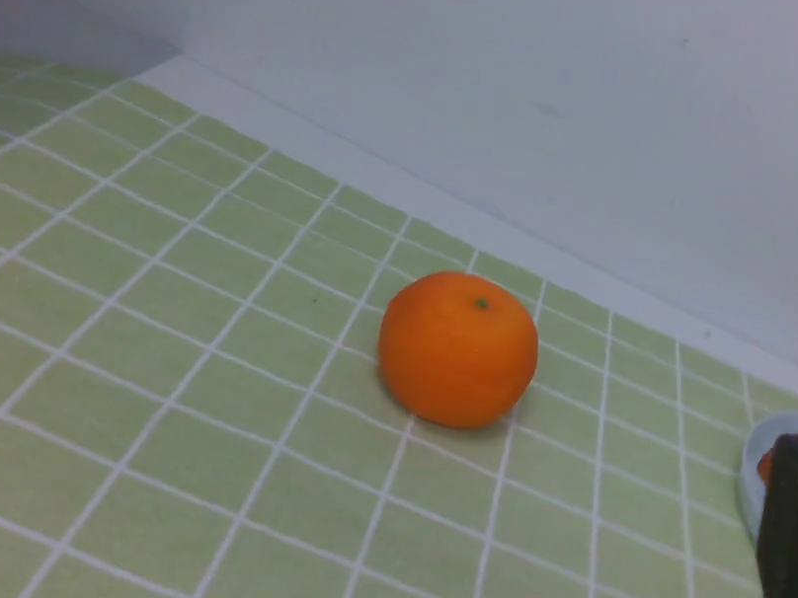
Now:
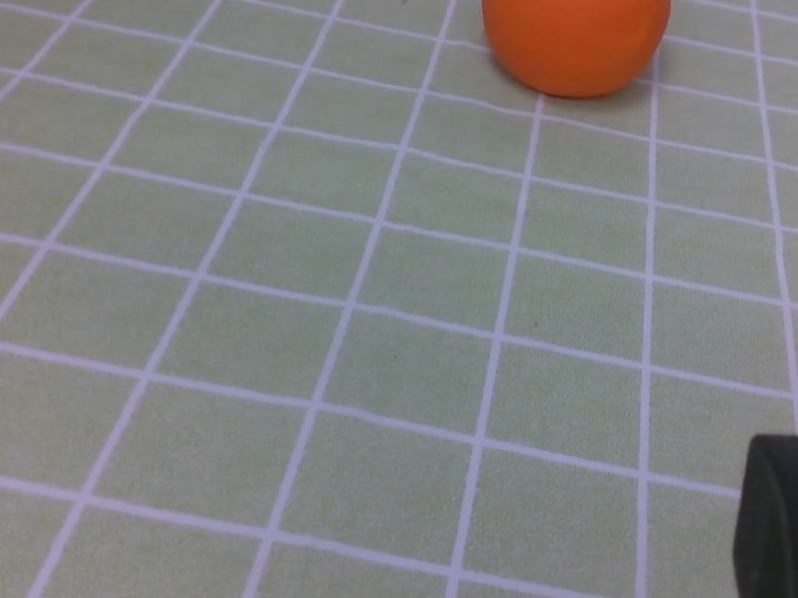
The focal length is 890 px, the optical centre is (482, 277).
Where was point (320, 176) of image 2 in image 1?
[199, 459]
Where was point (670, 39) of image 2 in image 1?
[533, 385]
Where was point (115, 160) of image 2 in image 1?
[12, 408]
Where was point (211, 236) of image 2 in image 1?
[83, 503]
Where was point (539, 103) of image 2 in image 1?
[410, 422]
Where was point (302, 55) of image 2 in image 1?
[211, 335]
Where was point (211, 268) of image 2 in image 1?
[74, 537]
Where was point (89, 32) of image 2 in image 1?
[22, 274]
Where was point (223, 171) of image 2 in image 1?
[111, 437]
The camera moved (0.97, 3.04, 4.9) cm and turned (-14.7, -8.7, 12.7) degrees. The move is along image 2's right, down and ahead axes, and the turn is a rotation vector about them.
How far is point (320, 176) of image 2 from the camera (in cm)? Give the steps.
In image 1: (199, 459)
Lens distortion: small
With the camera's turn undone = (199, 459) rotated by (14.7, 8.7, -12.7) degrees = (366, 267)
Parallax in y = 267 - 176 = 91 px
Pixels from centre = 267 - 277 = -10 px
Depth = (focal length * move down - pixels from centre * move ahead) / parallax = (890 * 3.04 - (-10) * 4.9) / 91 = (2705.6 - (-49)) / 91 = 2754.6 / 91 = 30.3 cm
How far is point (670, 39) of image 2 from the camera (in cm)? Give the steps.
In image 1: (533, 385)
Lens distortion: small
With the camera's turn undone = (533, 385) rotated by (14.7, 8.7, -12.7) degrees = (668, 127)
Parallax in y = 127 - 39 = 88 px
Pixels from centre = 127 - 277 = -150 px
Depth = (focal length * move down - pixels from centre * move ahead) / parallax = (890 * 3.04 - (-150) * 4.9) / 88 = (2705.6 - (-735)) / 88 = 3440.6 / 88 = 39.1 cm
